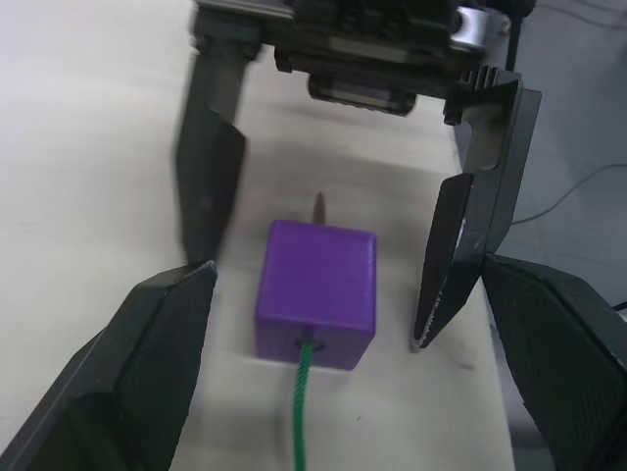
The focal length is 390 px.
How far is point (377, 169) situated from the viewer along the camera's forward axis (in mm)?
160

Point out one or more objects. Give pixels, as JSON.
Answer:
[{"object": "lace", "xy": [303, 393]}]

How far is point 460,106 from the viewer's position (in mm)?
117

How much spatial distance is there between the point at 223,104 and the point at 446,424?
0.111 m

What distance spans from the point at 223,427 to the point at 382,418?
0.140 ft

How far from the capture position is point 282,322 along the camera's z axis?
3.58 inches

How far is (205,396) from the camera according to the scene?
0.334 ft

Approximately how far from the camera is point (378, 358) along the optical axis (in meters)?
0.114

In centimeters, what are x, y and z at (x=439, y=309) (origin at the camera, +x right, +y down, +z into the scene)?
(3.4, 2.0, 10.4)

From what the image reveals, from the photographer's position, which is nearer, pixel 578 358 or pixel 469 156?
pixel 578 358

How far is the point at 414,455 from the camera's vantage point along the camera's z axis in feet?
0.329

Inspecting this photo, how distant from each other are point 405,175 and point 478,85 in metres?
0.056

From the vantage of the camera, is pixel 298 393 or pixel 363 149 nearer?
pixel 298 393

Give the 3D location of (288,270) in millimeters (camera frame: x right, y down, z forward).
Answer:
(-6, 9, 98)

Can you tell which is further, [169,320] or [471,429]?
[471,429]

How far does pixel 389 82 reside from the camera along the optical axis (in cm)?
11.9

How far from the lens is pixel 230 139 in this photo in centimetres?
11.4

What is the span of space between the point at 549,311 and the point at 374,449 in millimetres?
58
